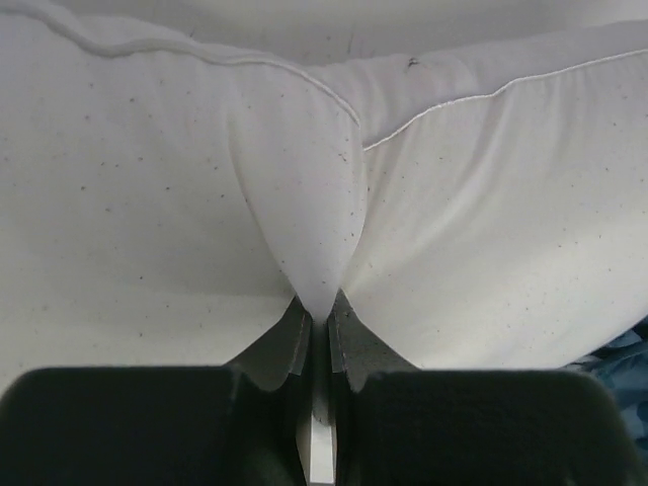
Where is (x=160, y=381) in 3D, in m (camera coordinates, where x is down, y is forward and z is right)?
(0.011, 0.033, -0.014)

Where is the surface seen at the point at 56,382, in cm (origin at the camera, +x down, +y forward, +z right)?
(1.1, 3.3, -2.3)

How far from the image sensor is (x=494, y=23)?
35.8 cm

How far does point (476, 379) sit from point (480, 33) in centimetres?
40.5

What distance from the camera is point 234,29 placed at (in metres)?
0.304

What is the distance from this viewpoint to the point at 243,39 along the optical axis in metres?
0.308

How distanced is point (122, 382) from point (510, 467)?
0.032m

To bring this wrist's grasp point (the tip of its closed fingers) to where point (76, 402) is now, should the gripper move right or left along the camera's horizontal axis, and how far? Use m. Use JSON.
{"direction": "left", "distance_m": 0.019}

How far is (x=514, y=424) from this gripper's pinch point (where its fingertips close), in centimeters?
12.0

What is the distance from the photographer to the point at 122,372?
34 mm

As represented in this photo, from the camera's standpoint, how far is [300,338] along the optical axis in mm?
94

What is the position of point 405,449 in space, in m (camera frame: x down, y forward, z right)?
(0.015, 0.030, 0.006)

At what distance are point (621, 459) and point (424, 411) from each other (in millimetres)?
14

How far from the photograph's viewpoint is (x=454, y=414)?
0.031 meters

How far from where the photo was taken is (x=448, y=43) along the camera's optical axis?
0.353m

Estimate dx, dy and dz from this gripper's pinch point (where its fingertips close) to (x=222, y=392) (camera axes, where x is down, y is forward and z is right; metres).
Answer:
(-0.005, -0.116, -0.007)

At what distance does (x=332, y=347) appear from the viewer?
0.090 metres

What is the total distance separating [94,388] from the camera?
1.30 inches
